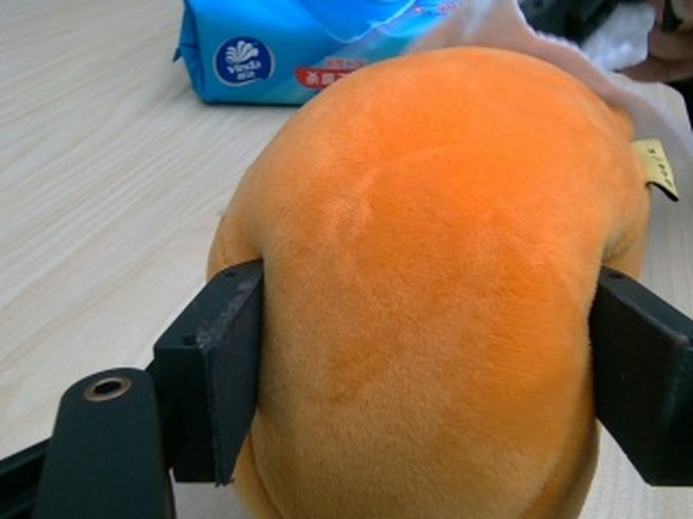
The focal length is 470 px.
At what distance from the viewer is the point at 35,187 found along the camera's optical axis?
24.5cm

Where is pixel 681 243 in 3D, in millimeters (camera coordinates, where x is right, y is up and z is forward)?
(179, 9, 240)

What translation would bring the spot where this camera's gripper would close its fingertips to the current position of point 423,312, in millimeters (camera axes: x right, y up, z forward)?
(-5, -1, -42)

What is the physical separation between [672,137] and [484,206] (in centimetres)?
33.7

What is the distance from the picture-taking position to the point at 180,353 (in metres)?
0.066

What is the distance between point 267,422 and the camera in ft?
0.271

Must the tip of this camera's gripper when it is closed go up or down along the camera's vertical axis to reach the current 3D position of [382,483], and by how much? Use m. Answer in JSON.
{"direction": "down", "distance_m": 0.026}

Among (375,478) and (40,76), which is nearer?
(375,478)

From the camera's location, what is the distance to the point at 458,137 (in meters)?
0.080

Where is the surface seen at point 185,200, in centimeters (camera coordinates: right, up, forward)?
(-8.1, 3.0, 24.3)

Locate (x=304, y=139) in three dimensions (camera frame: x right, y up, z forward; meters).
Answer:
(-0.008, 0.022, 0.088)

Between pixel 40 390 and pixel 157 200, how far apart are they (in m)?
0.107

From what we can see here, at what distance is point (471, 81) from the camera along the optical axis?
8.6 cm

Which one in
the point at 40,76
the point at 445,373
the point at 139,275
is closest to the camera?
the point at 445,373

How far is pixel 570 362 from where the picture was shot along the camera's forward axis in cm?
7.2

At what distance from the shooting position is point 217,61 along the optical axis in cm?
28.9

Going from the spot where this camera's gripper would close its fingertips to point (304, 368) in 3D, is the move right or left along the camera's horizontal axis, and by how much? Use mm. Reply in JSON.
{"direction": "left", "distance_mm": 23}

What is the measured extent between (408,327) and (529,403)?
21 mm

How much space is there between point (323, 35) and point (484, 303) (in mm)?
258

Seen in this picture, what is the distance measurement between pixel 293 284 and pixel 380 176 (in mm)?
23

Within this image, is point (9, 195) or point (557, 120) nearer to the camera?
point (557, 120)

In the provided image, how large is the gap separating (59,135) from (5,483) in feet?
0.892

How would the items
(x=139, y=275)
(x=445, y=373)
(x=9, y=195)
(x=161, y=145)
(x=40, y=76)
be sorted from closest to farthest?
(x=445, y=373) → (x=139, y=275) → (x=9, y=195) → (x=161, y=145) → (x=40, y=76)

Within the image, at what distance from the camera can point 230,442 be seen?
75 mm

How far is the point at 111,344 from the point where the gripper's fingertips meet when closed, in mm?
127

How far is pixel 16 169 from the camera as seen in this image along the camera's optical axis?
0.837 feet

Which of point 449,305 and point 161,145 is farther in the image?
point 161,145
